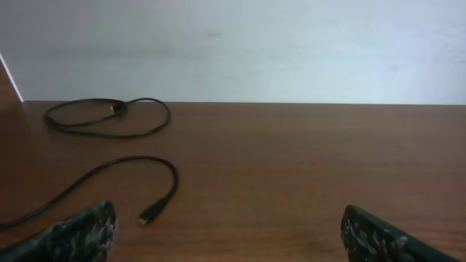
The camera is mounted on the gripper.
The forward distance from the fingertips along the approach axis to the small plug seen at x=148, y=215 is 15.2 cm.
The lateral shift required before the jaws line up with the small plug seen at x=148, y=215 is 10.9 cm to the left.
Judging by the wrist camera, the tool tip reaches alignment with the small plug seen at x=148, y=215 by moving down.
